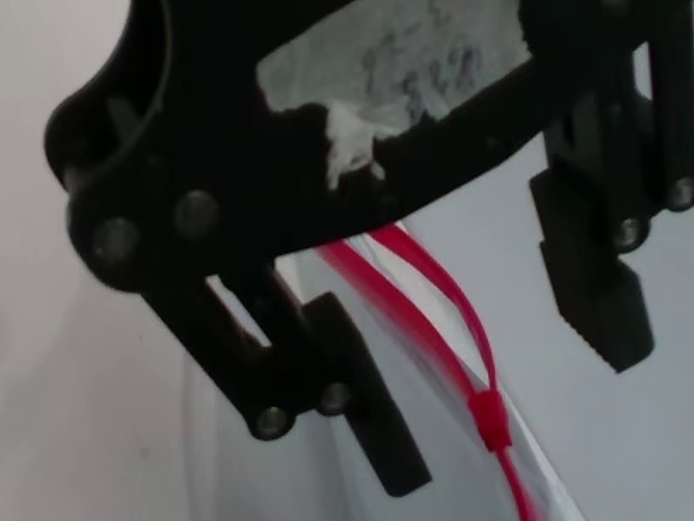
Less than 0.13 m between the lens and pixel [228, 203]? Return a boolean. True
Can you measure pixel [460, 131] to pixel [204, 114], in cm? They're about 2.1 cm apart.
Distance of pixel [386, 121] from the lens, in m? It's roughly 0.077 m from the lens.
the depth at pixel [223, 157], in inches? About 2.9 in from the camera.
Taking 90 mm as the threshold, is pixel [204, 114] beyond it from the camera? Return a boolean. False
